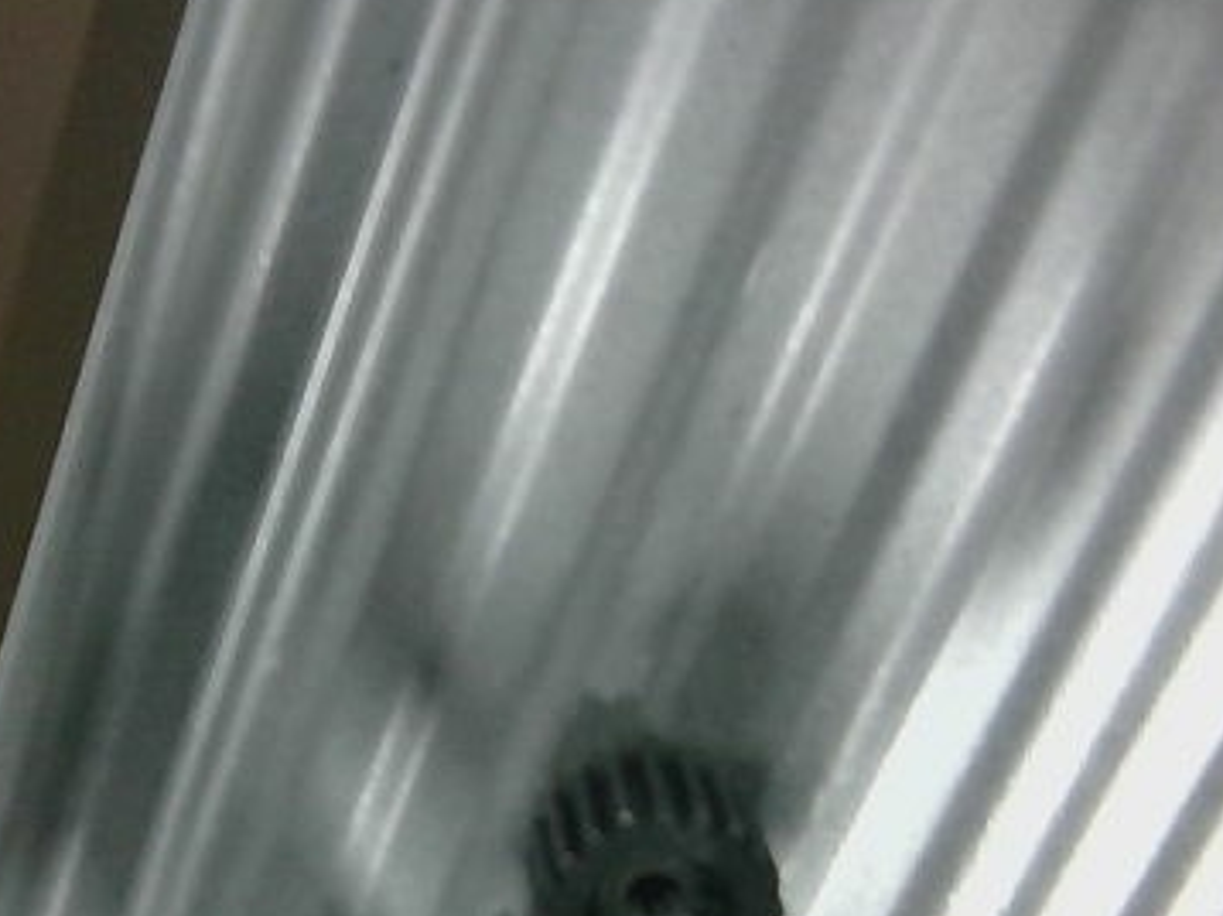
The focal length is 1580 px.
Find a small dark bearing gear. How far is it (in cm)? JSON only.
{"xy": [657, 900], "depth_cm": 13.8}
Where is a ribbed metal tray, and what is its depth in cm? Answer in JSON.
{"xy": [862, 268], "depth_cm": 12.8}
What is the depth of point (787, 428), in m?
0.132
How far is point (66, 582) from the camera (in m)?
0.137
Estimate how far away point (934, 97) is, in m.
0.123
